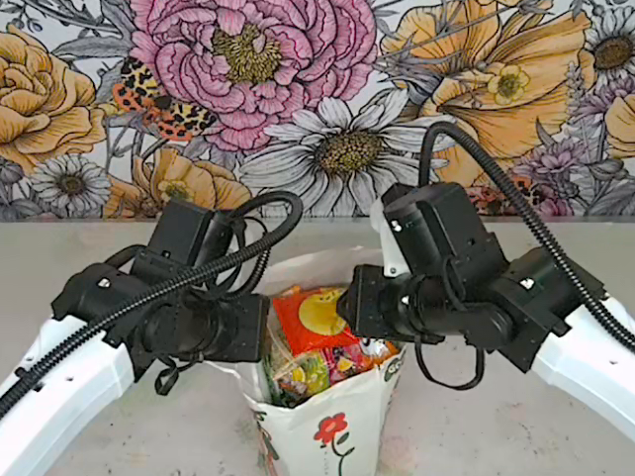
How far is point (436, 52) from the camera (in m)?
1.04
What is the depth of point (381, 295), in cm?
68.8
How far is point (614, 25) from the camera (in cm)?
101.3
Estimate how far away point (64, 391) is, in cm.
49.6
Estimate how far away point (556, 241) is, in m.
0.51
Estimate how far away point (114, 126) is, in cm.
111.7
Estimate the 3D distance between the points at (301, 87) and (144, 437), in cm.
53.2
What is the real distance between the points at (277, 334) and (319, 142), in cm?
43.5
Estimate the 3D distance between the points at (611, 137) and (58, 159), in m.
0.85
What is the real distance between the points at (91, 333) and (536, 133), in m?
0.86
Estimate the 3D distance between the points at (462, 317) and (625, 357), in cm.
11.4
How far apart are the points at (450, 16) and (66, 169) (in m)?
0.62
